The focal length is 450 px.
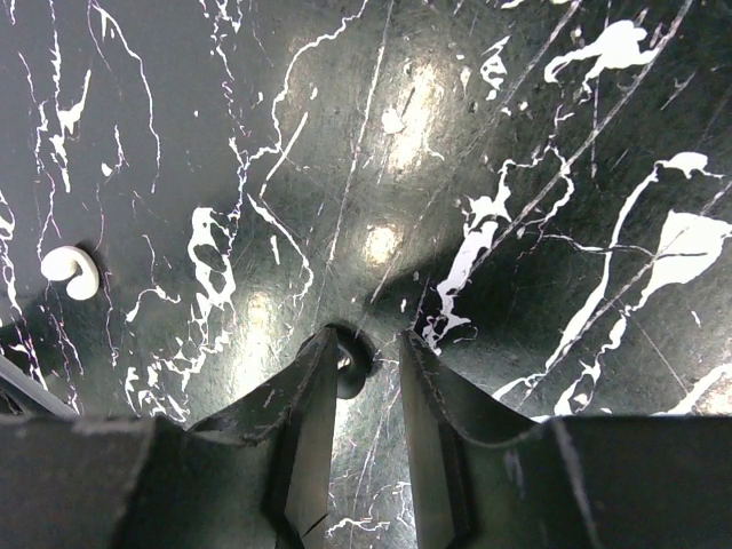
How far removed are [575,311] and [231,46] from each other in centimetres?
13.1

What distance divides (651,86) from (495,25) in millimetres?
37

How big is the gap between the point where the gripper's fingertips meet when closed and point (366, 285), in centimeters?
1.7

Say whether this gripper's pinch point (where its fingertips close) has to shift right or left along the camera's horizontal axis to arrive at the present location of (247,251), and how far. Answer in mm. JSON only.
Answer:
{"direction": "left", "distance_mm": 45}

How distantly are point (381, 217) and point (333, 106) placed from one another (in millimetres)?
36

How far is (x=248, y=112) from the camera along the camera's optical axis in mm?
146

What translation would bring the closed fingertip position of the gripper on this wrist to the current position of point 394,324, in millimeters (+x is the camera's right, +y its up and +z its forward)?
(10, 4, 3)

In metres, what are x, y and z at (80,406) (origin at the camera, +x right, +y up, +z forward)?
(-0.197, -0.086, 0.301)

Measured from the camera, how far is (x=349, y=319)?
0.161m

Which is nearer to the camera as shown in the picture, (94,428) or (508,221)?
(94,428)

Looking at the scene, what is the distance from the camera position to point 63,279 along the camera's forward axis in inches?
9.60

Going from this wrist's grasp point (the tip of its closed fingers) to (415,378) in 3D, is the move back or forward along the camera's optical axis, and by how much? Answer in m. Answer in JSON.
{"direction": "back", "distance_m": 0.046}

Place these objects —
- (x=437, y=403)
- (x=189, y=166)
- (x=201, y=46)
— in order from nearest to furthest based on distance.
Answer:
(x=437, y=403), (x=201, y=46), (x=189, y=166)

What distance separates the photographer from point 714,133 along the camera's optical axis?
0.094 m

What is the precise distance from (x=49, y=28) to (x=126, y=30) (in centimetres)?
4.4

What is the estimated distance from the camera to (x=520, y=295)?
0.420 ft

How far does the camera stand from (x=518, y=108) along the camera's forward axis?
110mm

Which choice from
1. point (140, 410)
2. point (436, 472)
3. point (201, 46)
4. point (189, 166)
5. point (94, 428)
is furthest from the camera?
point (140, 410)

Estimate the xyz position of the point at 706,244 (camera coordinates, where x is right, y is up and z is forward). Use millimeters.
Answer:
(78, 8, 102)

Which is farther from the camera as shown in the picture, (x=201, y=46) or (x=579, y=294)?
(x=201, y=46)

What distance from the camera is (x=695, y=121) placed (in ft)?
0.311

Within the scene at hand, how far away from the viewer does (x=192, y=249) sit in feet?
0.607

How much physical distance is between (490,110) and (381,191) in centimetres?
3.9

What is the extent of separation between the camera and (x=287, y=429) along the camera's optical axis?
7.1 cm

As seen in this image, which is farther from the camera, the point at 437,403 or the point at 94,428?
the point at 437,403

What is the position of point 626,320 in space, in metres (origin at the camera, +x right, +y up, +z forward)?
(0.067, -0.011, 0.117)

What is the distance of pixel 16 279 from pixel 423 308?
10.46 inches
